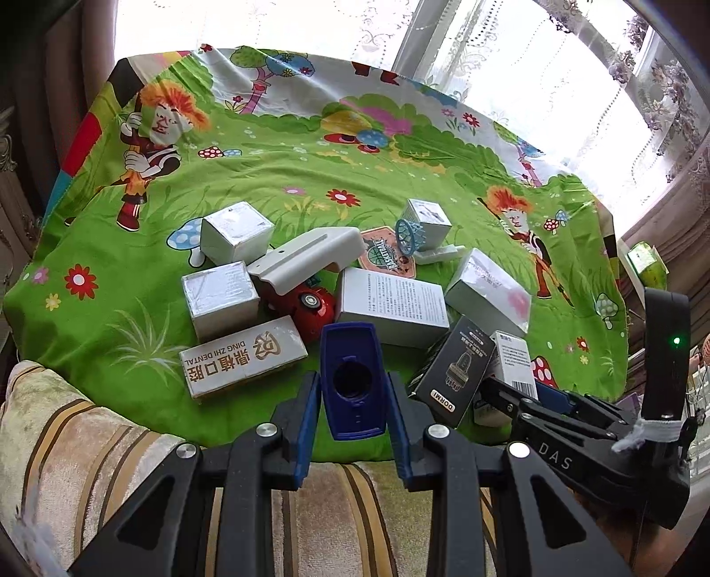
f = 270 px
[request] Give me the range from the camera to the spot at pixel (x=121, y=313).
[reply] About 143 millimeters.
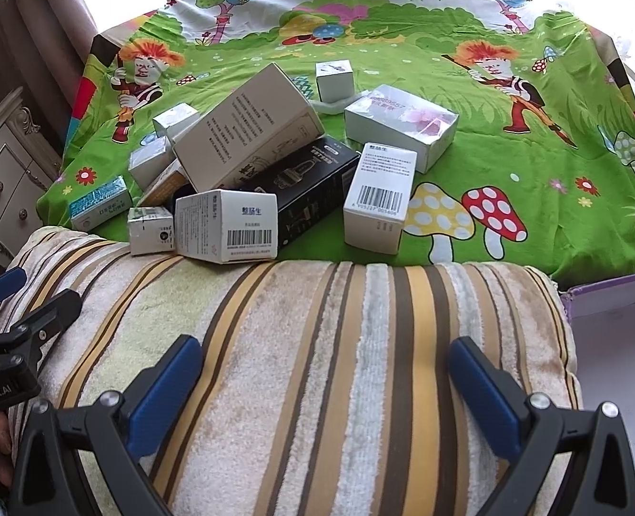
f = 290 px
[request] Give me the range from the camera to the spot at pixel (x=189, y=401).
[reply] About 93 millimeters.
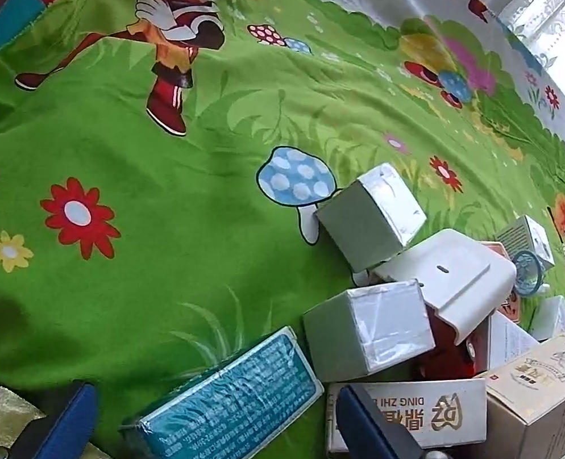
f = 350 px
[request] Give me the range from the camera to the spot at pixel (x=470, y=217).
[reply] About 279 millimeters.
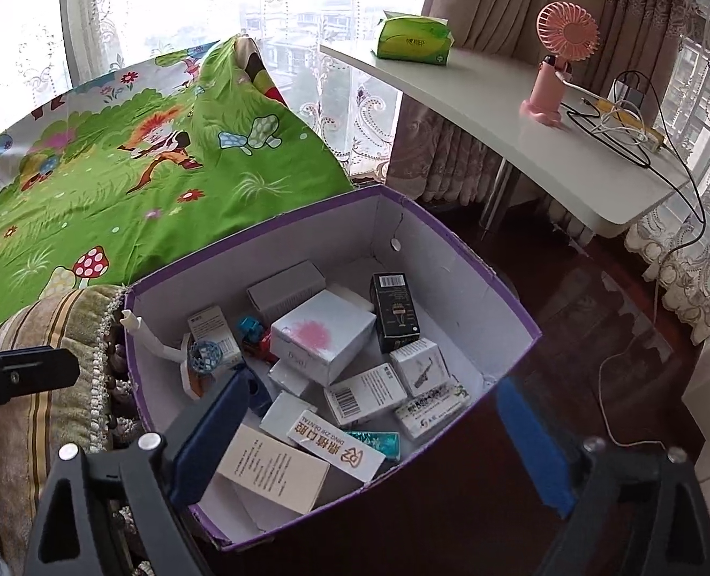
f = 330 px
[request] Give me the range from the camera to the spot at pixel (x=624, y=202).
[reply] About 247 millimeters.
